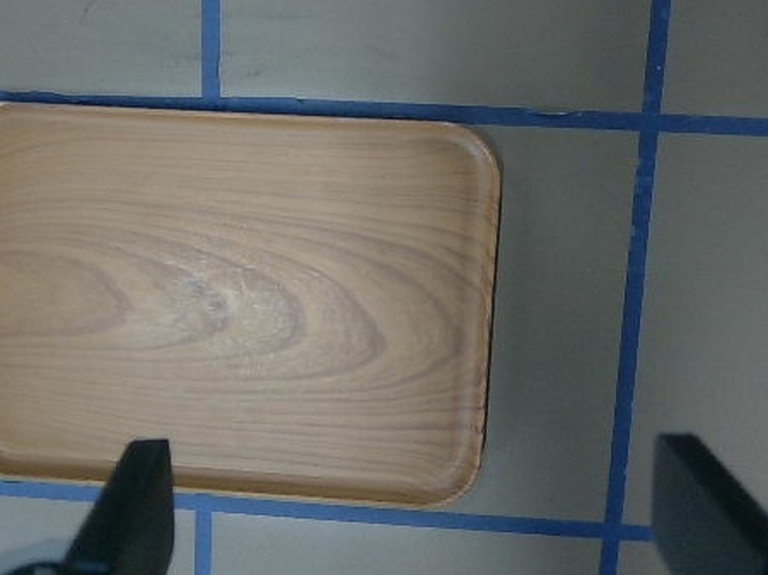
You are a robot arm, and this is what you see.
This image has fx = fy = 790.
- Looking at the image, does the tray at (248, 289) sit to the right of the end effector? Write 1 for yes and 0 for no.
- 0
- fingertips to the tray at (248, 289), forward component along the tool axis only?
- 30 cm.
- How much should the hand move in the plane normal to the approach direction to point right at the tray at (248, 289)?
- Left 7 cm; down 4 cm.
